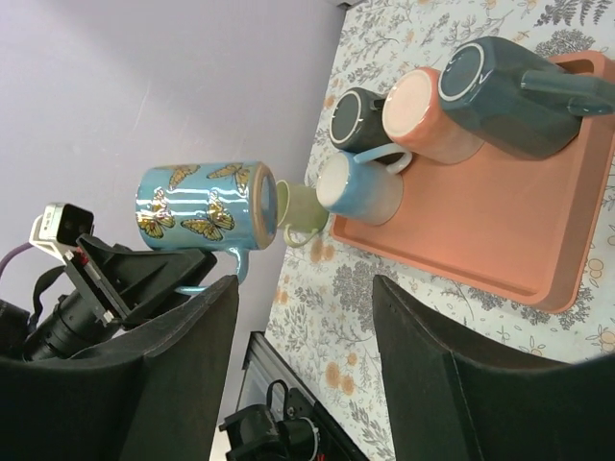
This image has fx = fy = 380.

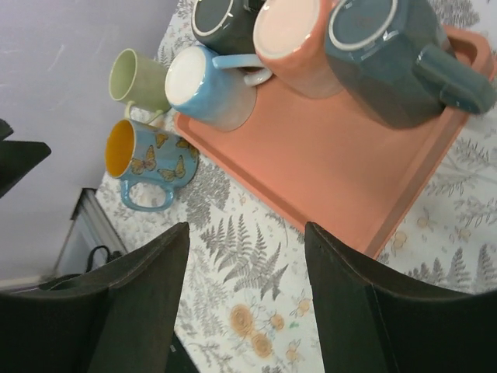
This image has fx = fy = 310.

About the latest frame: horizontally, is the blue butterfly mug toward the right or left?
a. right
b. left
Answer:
b. left
